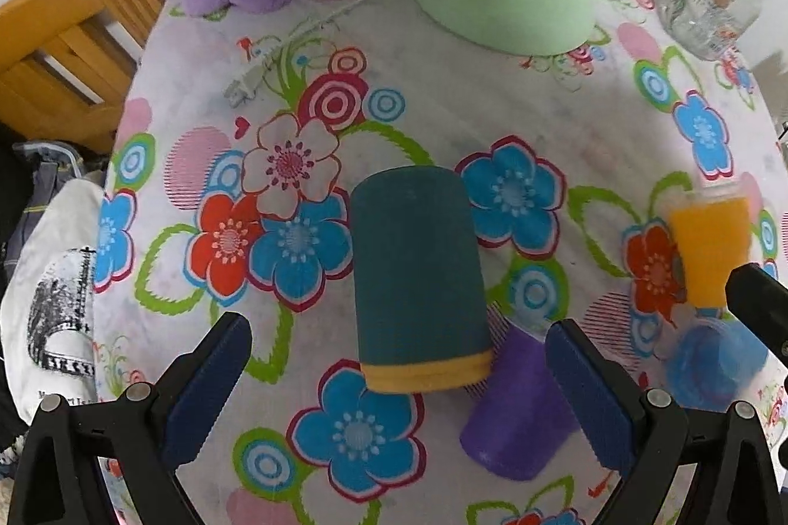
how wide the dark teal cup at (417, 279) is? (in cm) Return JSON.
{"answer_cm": 6.4}
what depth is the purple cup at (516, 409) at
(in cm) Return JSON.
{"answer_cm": 14.0}
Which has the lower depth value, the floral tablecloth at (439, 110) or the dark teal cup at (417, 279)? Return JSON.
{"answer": "dark teal cup"}
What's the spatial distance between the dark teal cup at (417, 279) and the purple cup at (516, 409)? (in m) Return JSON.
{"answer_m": 0.078}
